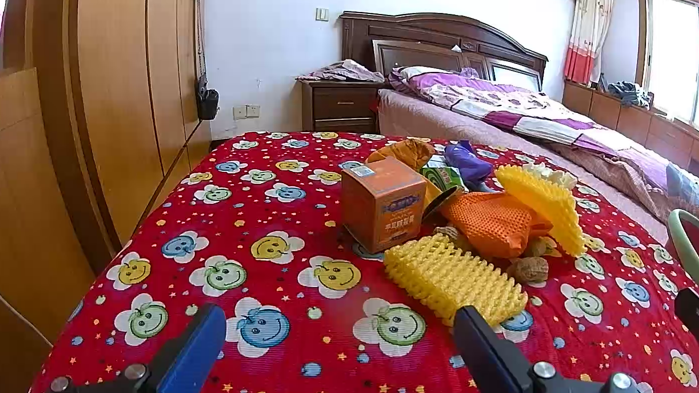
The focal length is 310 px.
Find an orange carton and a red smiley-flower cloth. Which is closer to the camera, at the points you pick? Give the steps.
Orange carton: at (382, 212), depth ≈ 19.7 cm
Red smiley-flower cloth: at (290, 212), depth ≈ 26.1 cm
Depths: 19.7 < 26.1
Answer: orange carton
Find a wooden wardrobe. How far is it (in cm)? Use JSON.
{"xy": [120, 67], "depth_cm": 47.9}
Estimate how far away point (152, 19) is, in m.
0.622
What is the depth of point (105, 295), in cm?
16.0
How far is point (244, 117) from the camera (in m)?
1.909
